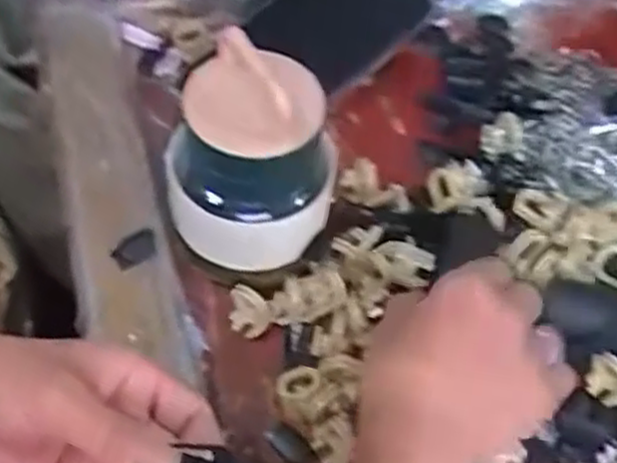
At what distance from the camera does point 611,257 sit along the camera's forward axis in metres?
0.42

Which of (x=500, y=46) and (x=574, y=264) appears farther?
(x=500, y=46)

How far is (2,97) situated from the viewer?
2.460 ft

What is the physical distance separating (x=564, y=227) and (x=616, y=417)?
0.345 ft

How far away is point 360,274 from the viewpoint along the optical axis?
419 millimetres

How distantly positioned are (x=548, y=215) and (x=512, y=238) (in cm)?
2.8

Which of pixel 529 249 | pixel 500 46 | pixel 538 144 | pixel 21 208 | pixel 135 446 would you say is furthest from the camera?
pixel 21 208

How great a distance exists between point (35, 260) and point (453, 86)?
61.6 cm

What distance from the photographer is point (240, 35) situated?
12.96 inches

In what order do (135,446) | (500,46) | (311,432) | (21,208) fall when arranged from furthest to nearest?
(21,208)
(500,46)
(311,432)
(135,446)

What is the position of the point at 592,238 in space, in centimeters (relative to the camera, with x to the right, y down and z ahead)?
(15.4, 0.4, 42.5)

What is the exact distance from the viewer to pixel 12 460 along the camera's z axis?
31.4cm

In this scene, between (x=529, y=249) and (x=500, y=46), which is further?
(x=500, y=46)

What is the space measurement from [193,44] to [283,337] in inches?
7.97

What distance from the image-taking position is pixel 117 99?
0.46 meters

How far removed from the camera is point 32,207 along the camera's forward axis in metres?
0.87

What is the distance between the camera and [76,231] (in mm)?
409

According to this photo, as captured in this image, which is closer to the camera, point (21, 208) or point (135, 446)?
point (135, 446)

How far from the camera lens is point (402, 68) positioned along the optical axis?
1.681 feet

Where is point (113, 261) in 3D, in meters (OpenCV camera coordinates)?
(-0.098, 0.015, 0.399)

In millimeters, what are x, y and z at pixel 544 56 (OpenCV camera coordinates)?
(156, -115, 516)

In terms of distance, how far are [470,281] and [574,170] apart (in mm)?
166
